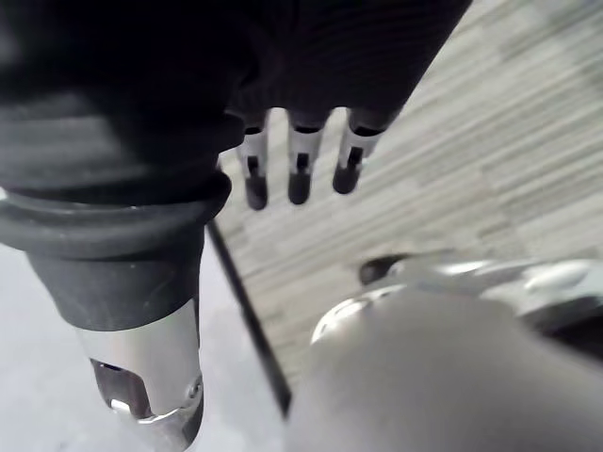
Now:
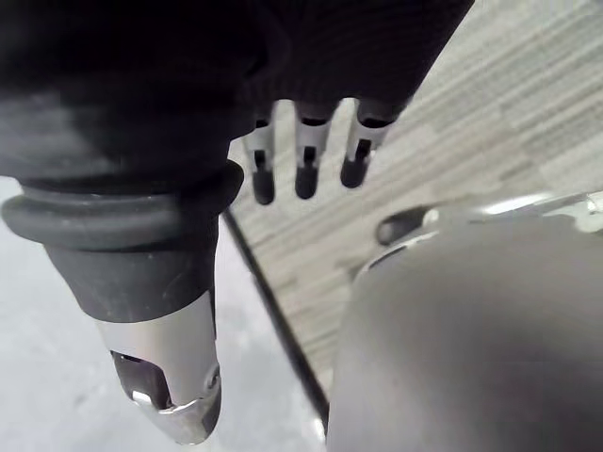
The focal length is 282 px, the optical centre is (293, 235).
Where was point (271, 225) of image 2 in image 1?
[263, 258]
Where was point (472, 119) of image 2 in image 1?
[454, 177]
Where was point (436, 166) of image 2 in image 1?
[418, 218]
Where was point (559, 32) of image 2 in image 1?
[543, 99]
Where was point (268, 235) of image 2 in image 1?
[258, 269]
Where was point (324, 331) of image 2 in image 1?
[306, 365]
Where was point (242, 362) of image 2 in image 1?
[222, 396]
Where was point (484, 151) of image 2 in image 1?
[464, 208]
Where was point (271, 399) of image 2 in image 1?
[248, 432]
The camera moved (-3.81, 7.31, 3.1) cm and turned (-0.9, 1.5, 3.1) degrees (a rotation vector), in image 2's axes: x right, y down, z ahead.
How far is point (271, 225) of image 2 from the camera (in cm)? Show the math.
Same point in image 1: (263, 258)
Lens distortion: small
Without the rotation = (263, 258) rotated by (0.9, -1.5, -3.1) degrees = (257, 255)
Parallax in y = 255 - 225 = 30 px
Pixels from centre = 255 - 235 = 20 px
Depth = (focal length × move down - pixels from centre × move ahead) / parallax = (282 × 7.31 - 20 × 3.1) / 30 = (2061.42 - 62) / 30 = 1999.42 / 30 = 66.6 cm
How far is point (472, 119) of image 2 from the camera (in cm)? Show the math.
Same point in image 1: (454, 177)
Lens distortion: small
Without the rotation = (454, 177) rotated by (0.9, -1.5, -3.1) degrees = (441, 165)
Parallax in y = 165 - 119 = 46 px
Pixels from centre = 165 - 235 = -70 px
Depth = (focal length × move down - pixels from centre × move ahead) / parallax = (282 × 7.31 - (-70) × 3.1) / 46 = (2061.42 - (-217)) / 46 = 2278.42 / 46 = 49.5 cm
